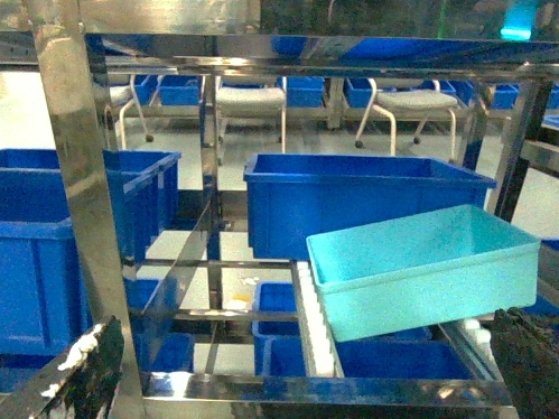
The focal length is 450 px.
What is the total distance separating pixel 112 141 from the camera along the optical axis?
0.376 m

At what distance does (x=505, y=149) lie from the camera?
112.8cm

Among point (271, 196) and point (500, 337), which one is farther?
point (271, 196)

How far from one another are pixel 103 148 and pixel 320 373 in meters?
0.365

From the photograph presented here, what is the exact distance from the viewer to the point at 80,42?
315 mm

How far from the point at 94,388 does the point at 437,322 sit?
0.656m

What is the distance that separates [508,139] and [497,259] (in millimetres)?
589

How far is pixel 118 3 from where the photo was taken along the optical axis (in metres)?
0.304

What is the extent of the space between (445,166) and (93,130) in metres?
0.915

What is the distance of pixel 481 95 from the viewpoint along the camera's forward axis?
105.6cm

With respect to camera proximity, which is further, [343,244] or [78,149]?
[343,244]

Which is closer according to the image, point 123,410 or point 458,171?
point 123,410

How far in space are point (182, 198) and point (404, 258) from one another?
23.99 inches

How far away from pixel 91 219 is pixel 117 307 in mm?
97

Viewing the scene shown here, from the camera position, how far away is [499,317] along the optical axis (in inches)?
3.93

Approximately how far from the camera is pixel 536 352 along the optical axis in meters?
0.088

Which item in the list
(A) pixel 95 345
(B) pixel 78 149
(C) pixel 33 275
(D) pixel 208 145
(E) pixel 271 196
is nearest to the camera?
(A) pixel 95 345

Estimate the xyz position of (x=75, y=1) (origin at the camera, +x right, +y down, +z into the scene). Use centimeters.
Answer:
(-13.6, -13.9, 30.4)

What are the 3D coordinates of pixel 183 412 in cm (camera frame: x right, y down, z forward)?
(-10.7, 22.7, 49.2)

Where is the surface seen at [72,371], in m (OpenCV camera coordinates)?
(-0.036, 0.028, 0.076)

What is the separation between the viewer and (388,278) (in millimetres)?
638

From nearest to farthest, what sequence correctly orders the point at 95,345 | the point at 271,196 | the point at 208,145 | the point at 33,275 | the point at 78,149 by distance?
the point at 95,345, the point at 78,149, the point at 33,275, the point at 271,196, the point at 208,145

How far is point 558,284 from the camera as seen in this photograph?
2.654 feet
